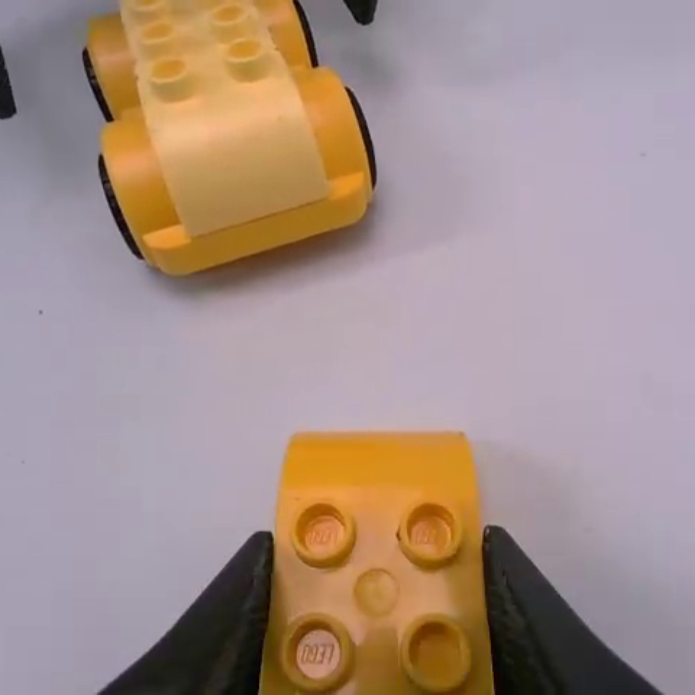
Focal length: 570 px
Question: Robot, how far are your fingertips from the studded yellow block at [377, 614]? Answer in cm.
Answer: 1.5 cm

